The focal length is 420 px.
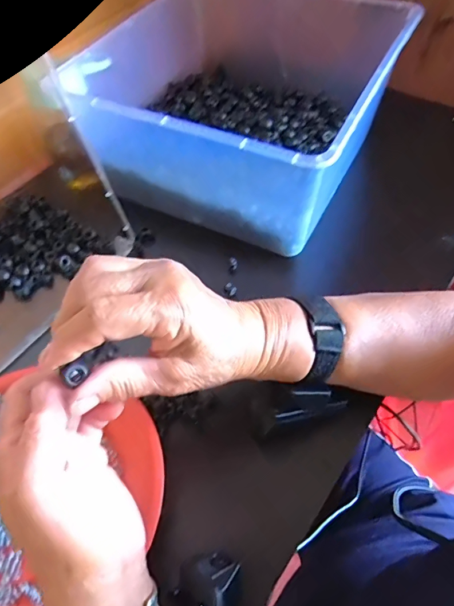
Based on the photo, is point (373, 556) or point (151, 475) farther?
point (373, 556)

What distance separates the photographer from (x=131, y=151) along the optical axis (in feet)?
1.379

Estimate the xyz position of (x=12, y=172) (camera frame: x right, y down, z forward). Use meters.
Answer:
(-0.272, -0.166, 0.528)

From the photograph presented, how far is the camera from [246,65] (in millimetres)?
569

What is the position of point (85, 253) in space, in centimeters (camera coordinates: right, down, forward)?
(-15.4, -5.4, 45.3)

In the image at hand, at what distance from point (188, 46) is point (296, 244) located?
0.331 meters

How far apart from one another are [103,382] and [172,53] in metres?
0.487

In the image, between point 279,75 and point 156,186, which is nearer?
point 156,186

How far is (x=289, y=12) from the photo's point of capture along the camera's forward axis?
0.514 m

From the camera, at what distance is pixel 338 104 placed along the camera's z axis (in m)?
0.547

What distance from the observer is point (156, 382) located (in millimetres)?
236

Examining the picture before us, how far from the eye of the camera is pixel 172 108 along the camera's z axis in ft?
1.730

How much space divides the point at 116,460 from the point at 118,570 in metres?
0.129

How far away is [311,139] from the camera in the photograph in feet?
1.627

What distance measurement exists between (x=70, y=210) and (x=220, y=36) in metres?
0.310

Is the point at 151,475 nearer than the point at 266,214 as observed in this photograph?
Yes

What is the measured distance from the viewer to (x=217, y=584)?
9.08 inches

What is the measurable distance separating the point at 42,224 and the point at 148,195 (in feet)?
0.402

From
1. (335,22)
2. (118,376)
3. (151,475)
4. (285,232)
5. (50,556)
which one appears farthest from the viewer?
(335,22)

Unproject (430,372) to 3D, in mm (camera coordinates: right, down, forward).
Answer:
(149, 51, 308)

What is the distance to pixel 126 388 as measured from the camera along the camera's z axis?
0.758 feet

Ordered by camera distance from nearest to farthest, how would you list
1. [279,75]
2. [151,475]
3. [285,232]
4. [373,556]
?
[151,475], [373,556], [285,232], [279,75]

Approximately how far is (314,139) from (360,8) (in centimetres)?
15.2
